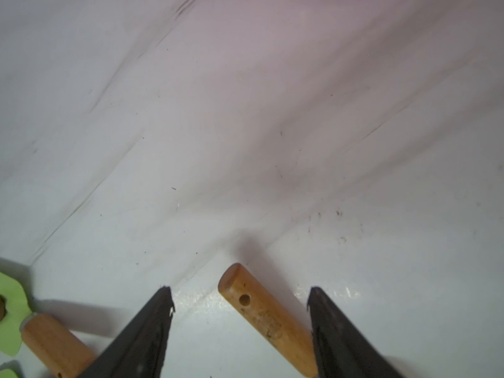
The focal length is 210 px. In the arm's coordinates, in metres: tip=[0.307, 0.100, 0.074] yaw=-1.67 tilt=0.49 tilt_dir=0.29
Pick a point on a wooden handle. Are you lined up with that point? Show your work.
Wooden handle: at (242, 289)
Going straight down, the gripper lands at: (256, 252)
Error right in the picture ~ -0.006 m
Error up in the picture ~ -0.014 m
Picture right, in the arm's axes = (cos(yaw), sin(yaw)) = (cos(-1.67), sin(-1.67)) = (-0.099, -0.995)
Picture up, in the arm's axes = (-sin(yaw), cos(yaw)) = (0.995, -0.099)
Move = error right * picture right + error up * picture up = -0.006 * (-0.099, -0.995) + (-0.014) * (0.995, -0.099) = (-0.013, 0.007) m
New position = tip + move = (0.307, 0.100) + (-0.013, 0.007) = (0.294, 0.107) m
Distance to move = sqrt((-0.013)**2 + 0.007**2) = 0.015 m
Lined up (within 0.02 m)? 0.015 < 0.02, so yes
